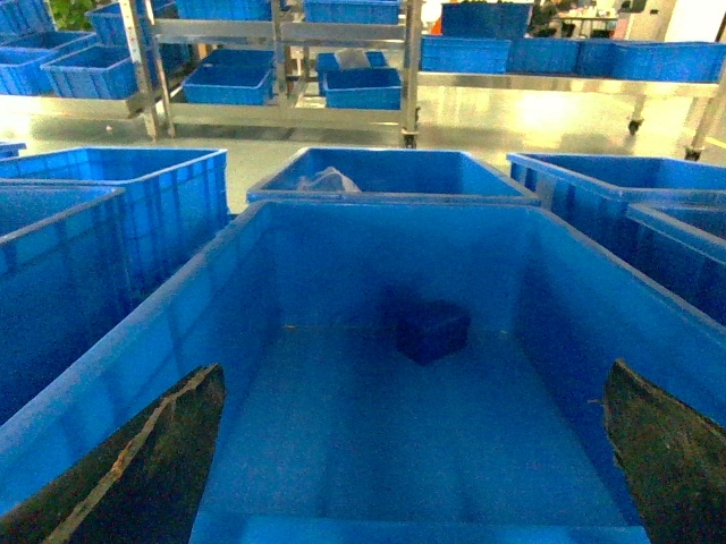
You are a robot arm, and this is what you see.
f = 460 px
<question>Given 43 inches, is the small dark-blue flat rectangular block @ (431,329) nearer the camera than that?</question>
<answer>yes</answer>
<question>Given 40 inches, is the spot at pixel (699,211) nearer the camera than that?</question>
<answer>yes</answer>
<question>Given 40 inches, is the spot at pixel (427,338) nearer the camera than that?</question>
<answer>yes</answer>
<question>Given 21 inches, is the spot at pixel (453,155) nearer the camera than that?</question>
<answer>no</answer>
<question>Given 10 inches, is the spot at pixel (644,230) nearer the camera than that?</question>
<answer>no</answer>
